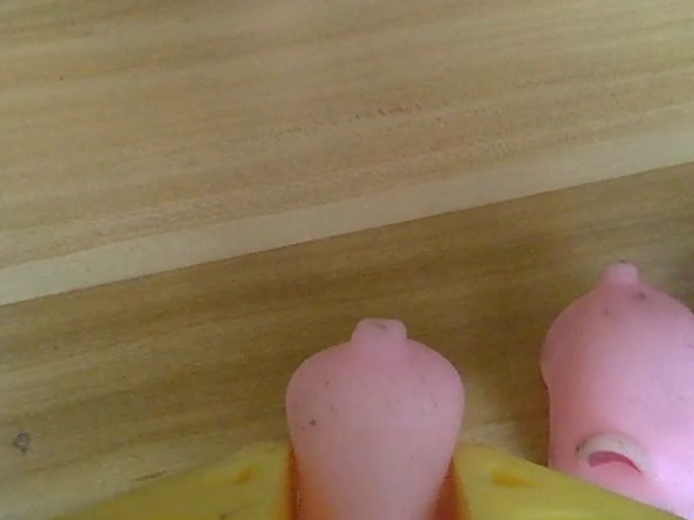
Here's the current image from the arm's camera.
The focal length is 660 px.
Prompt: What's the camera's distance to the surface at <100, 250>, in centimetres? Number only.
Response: 14.6

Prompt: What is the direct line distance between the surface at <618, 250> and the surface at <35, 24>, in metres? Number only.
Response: 0.169

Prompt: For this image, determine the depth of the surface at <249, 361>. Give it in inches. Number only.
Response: 5.2

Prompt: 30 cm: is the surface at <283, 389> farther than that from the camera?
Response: no

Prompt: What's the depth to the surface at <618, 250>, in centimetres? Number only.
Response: 14.5

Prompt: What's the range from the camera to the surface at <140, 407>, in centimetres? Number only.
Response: 12.8

